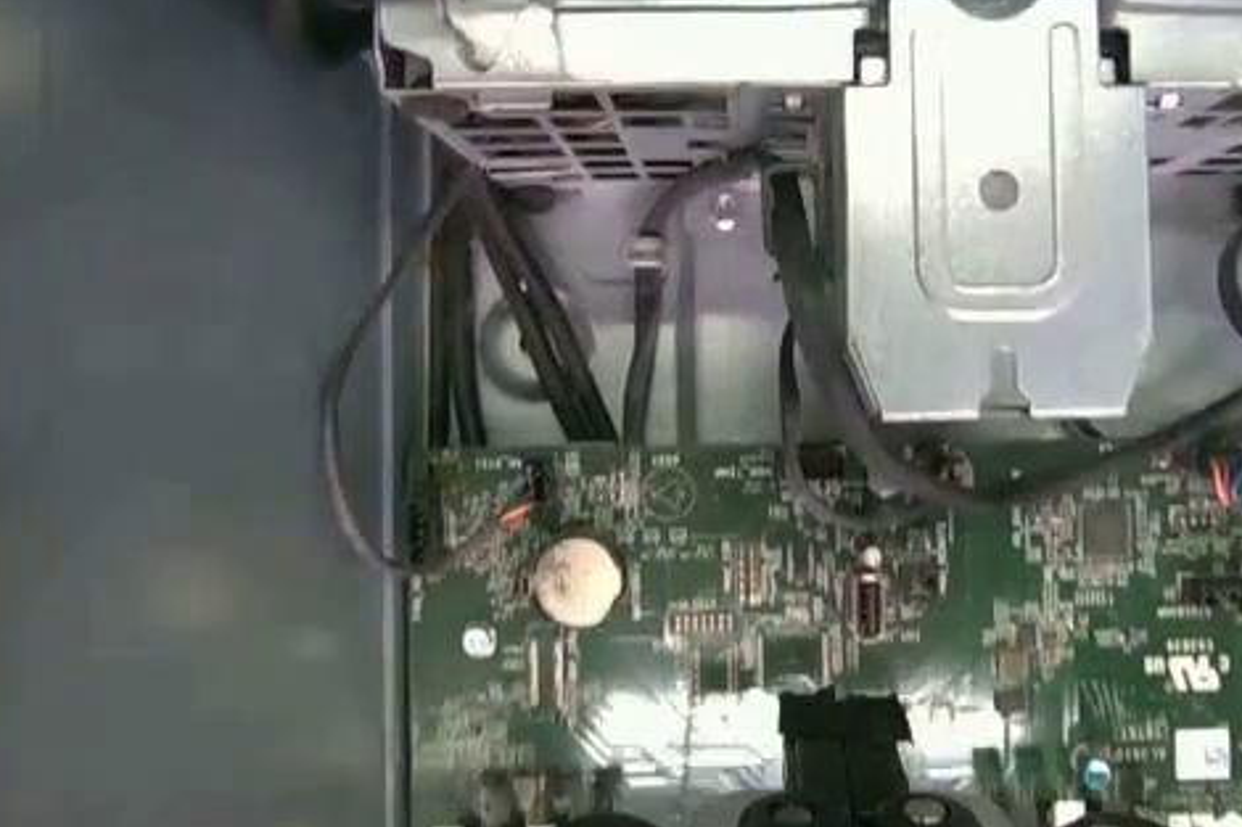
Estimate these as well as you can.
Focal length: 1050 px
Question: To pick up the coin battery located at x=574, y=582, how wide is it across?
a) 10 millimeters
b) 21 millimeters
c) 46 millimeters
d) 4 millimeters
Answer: b) 21 millimeters

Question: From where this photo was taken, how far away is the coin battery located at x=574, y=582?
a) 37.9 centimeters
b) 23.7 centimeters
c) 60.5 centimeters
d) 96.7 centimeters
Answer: b) 23.7 centimeters

